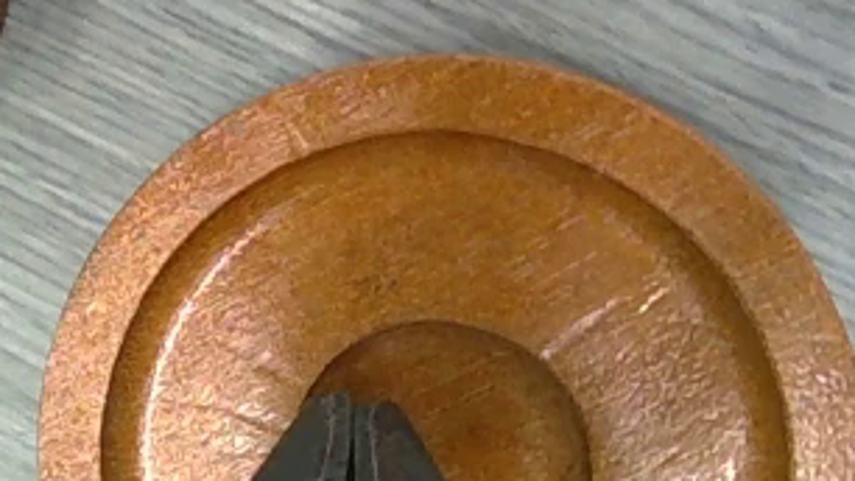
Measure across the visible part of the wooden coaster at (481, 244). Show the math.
True size ≈ 10.1 cm
Edge pixels: (58, 326), (838, 317)
Size in the image = √((838 − 58)² + (326 − 317)²) = 780 px
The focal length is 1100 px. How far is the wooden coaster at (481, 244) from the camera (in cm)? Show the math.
Depth = focal length × true size ÷ size in the image = 1100 × 10.1 ÷ 780 = 14.2 cm
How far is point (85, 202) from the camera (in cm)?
15.5
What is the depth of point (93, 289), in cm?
14.7
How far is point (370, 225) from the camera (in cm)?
14.4
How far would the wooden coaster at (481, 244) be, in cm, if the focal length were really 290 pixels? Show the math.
Depth = focal length × true size ÷ size in the image = 290 × 10.1 ÷ 780 = 3.8 cm
